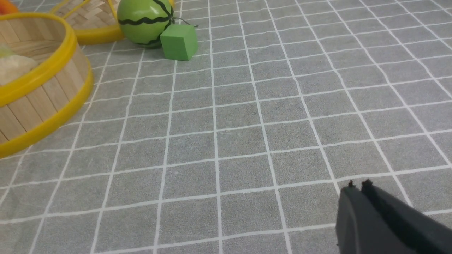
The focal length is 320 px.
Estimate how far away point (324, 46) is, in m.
0.419
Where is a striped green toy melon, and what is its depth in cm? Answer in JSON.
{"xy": [145, 15], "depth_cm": 41.2}
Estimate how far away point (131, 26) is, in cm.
41.9
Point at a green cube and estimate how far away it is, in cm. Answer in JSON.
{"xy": [178, 37], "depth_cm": 40.7}
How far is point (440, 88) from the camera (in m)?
0.333
